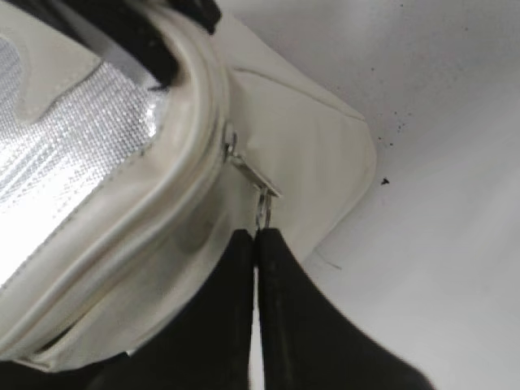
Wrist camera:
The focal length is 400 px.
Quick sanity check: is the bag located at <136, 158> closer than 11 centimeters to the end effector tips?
Yes
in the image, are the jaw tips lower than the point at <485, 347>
No
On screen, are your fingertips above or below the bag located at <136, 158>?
Below
